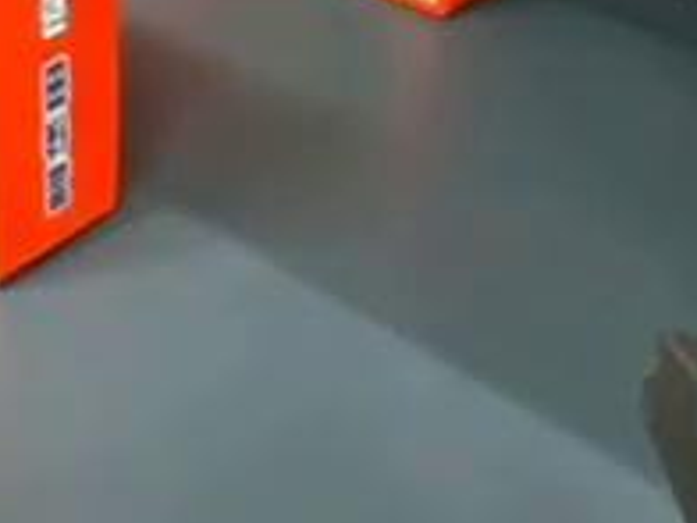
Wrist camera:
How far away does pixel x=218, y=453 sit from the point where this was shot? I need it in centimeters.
24 centimeters
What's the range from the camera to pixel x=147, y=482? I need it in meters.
0.23 meters
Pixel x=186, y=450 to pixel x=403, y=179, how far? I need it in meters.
0.11 meters
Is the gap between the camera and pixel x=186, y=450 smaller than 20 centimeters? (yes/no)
no
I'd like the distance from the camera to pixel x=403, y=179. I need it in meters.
0.32 meters
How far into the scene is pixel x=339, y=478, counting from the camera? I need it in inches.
10 inches
